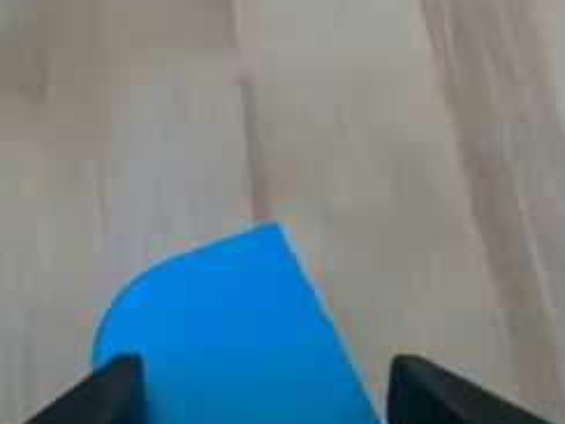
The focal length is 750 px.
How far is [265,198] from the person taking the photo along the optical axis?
0.134 metres

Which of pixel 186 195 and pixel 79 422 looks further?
pixel 186 195

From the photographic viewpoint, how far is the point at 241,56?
5.79 inches

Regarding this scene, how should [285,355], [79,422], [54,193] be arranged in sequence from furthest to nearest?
[54,193] > [285,355] > [79,422]

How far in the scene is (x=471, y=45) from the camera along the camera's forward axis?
154mm

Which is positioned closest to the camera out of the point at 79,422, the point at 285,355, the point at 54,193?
the point at 79,422

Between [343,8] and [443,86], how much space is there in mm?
26

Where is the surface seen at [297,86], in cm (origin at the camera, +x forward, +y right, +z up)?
(14.5, 0.2, 2.4)

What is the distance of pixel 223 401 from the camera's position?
0.100m

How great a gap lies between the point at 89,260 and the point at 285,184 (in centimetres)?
3.7

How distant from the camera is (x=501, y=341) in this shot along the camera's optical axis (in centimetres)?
12.7

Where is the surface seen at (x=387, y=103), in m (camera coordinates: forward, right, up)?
(0.146, 0.019, 0.020)

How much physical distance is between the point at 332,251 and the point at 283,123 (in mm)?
27

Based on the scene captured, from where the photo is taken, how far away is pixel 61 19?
14.7cm

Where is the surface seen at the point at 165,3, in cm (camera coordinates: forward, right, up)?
(15.1, -2.4, 4.2)

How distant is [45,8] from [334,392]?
9.7cm

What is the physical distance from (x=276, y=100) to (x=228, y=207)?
0.024 m

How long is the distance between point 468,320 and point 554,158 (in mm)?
37

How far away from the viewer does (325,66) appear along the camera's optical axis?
148mm

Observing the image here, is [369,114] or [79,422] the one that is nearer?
[79,422]

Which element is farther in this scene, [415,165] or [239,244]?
[415,165]

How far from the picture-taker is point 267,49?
148 millimetres

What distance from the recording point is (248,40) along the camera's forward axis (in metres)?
0.149
